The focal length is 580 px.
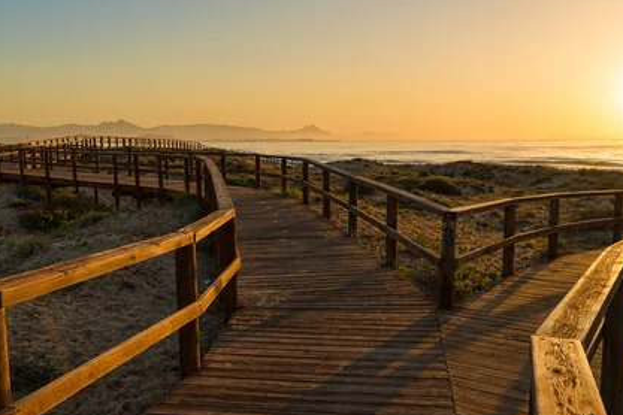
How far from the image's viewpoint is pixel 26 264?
36.9ft

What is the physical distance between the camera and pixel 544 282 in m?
7.57

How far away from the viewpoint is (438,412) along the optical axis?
3703 mm

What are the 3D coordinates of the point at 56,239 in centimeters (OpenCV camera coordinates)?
(-563, 72, 1325)

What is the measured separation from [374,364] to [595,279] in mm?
2298

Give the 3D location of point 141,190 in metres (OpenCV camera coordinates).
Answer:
(-5.09, -0.50, 17.90)

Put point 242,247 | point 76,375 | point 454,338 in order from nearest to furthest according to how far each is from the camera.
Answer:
point 76,375, point 454,338, point 242,247

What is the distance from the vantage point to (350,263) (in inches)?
325

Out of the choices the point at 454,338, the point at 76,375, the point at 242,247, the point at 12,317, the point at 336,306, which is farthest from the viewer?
the point at 242,247

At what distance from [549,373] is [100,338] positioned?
6657mm

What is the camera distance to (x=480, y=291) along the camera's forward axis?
703 cm

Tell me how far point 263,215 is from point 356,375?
29.4 ft

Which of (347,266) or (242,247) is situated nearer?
(347,266)

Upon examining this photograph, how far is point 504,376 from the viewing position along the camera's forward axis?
14.0 feet

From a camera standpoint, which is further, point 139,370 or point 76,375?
point 139,370

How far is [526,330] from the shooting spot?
540 centimetres

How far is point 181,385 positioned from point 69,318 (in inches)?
165

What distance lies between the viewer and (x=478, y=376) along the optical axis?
4.28m

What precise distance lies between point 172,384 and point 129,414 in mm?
637

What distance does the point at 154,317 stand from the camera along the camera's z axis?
26.4ft

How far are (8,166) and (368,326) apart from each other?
2601 cm

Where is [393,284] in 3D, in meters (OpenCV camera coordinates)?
(1.01, 0.95, 7.08)

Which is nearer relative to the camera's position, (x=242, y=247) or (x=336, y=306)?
(x=336, y=306)
